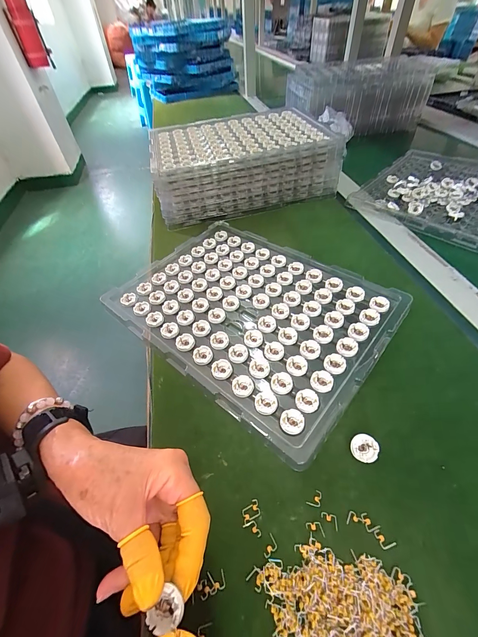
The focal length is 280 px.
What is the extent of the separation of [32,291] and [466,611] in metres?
2.084

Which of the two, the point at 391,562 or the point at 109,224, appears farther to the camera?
the point at 109,224

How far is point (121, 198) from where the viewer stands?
235.7cm

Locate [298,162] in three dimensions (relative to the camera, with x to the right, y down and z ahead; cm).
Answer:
(10.8, -28.2, 50.3)

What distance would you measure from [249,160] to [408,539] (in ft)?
1.769

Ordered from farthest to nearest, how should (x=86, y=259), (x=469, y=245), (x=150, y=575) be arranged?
(x=86, y=259)
(x=469, y=245)
(x=150, y=575)

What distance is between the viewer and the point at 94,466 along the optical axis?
0.649 ft

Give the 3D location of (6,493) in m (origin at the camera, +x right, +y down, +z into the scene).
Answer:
(-0.175, 0.131, 0.209)

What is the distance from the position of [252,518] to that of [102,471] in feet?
0.418

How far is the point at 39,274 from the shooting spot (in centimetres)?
173.0

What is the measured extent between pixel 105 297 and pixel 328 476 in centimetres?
35.6

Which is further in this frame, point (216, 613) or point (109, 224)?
point (109, 224)

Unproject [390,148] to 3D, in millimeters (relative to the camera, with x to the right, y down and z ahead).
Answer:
(471, -527, 861)

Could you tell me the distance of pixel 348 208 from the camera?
1.739ft

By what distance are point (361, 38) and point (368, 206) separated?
1.259 metres

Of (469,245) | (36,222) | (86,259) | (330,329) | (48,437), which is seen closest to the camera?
(48,437)

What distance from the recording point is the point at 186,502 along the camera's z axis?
19.6 centimetres

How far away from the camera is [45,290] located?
1681 millimetres

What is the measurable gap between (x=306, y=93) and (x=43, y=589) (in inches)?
43.53

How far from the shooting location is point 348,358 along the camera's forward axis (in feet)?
1.022

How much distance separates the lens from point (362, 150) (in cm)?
84.4

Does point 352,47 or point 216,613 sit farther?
point 352,47

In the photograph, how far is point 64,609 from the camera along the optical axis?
252mm
